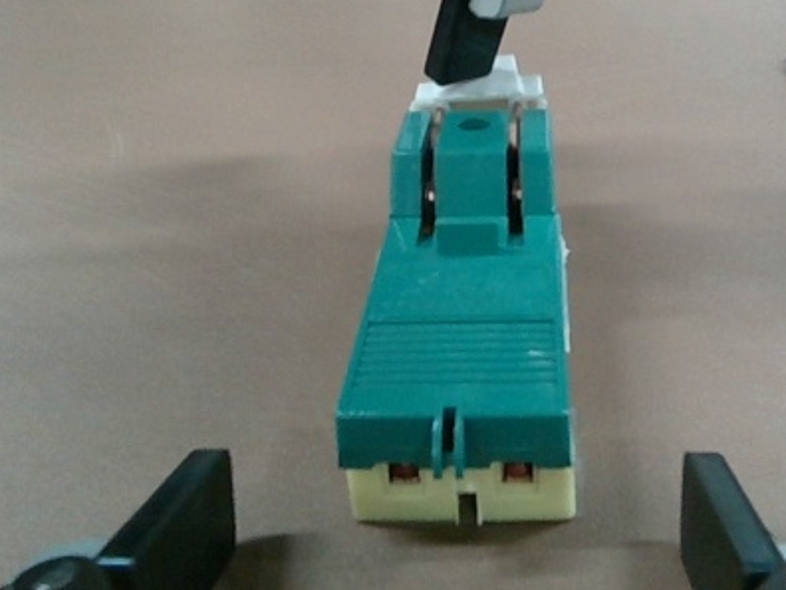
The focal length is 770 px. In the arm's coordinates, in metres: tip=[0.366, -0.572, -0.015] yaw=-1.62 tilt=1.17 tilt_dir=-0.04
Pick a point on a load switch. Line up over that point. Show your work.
Load switch: at (457, 336)
Where the gripper would land: (456, 496)
Error right in the picture: about 0.003 m
Error up in the picture: about 0.010 m
Picture right, in the arm's axes = (cos(yaw), sin(yaw)) = (cos(-1.62), sin(-1.62)) = (-0.049, -0.999)
Picture up, in the arm's axes = (-sin(yaw), cos(yaw)) = (0.999, -0.049)
Move = error right * picture right + error up * picture up = 0.003 * (-0.049, -0.999) + 0.010 * (0.999, -0.049) = (0.010, -0.003) m
Goal = tip + move = (0.366, -0.572) + (0.010, -0.003) = (0.376, -0.575) m
Length of the move = sqrt(0.010^2 + (-0.003)^2) = 0.010 m
Lined up before the move (within 0.02 m)? 0.010 < 0.02, so yes
